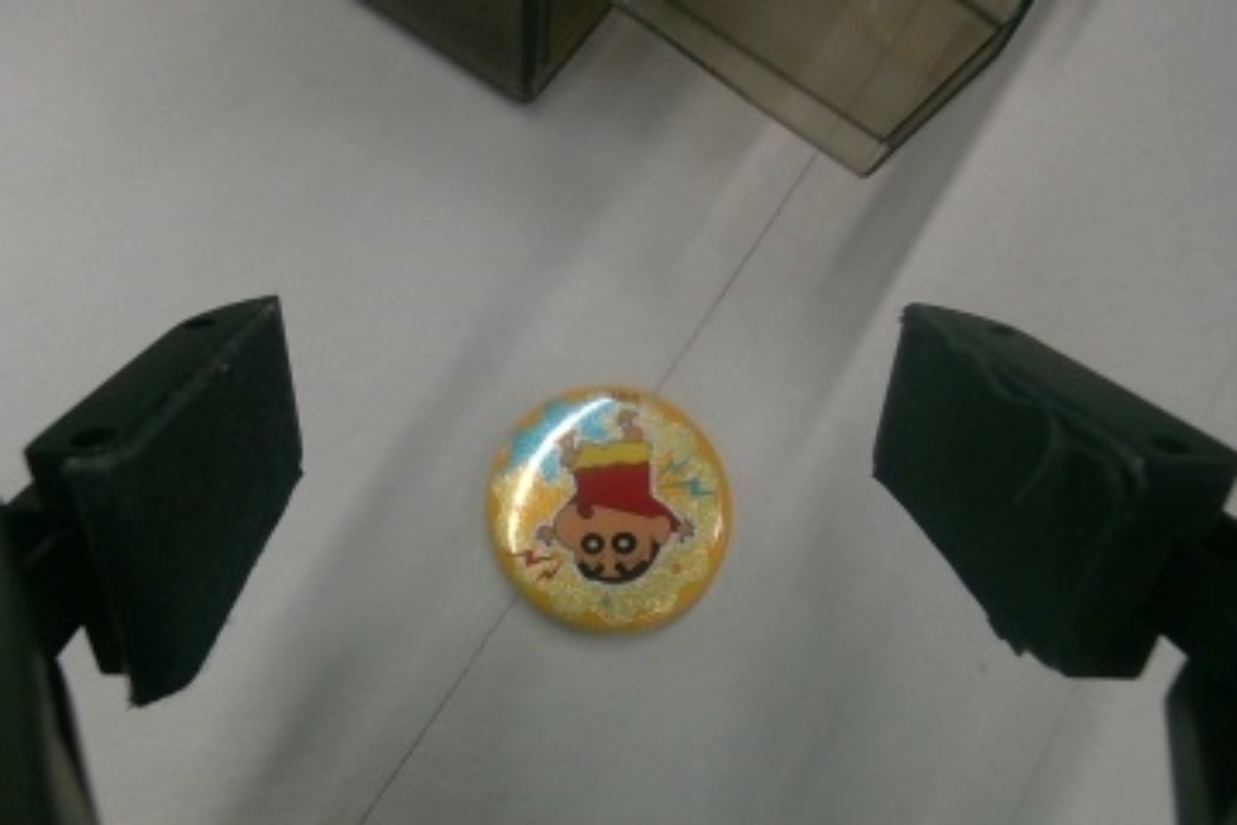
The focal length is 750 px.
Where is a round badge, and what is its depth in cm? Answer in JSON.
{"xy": [606, 489], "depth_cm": 13.3}
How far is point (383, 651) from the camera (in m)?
0.131
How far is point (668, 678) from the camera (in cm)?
13.1
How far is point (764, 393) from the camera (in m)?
0.143
